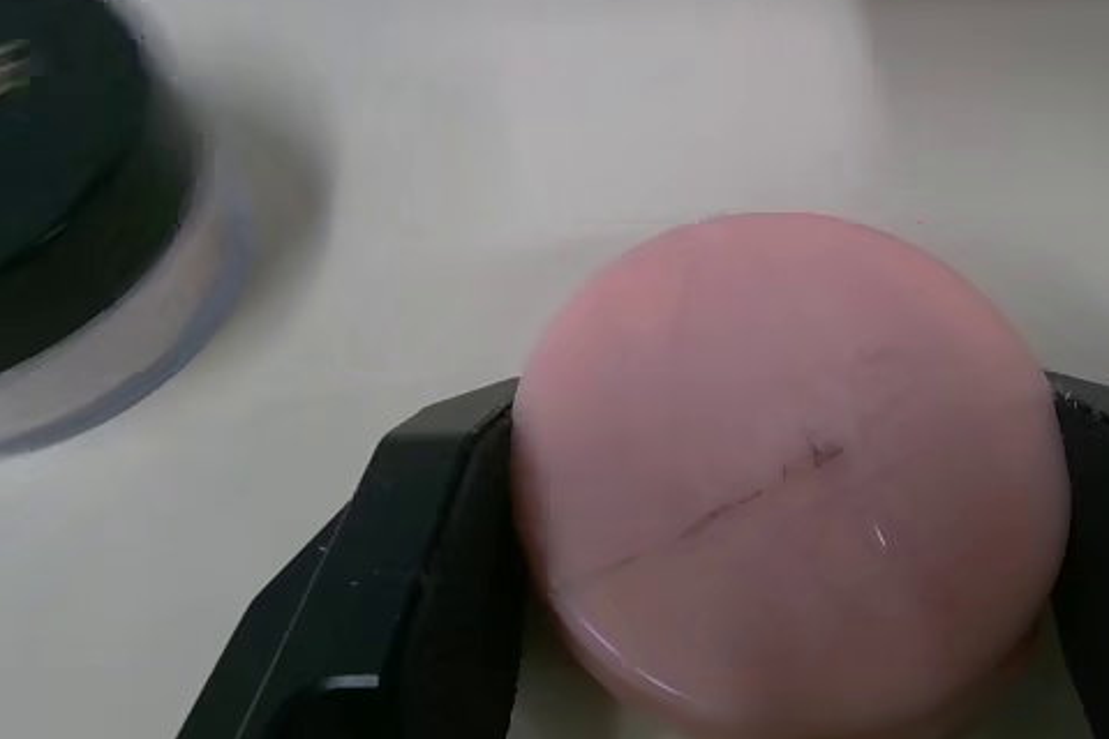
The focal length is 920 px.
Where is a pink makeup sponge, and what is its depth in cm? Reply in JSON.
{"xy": [791, 463], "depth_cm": 8.2}
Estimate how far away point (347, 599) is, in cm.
6.3
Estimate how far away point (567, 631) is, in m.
0.079
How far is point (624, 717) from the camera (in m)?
0.085
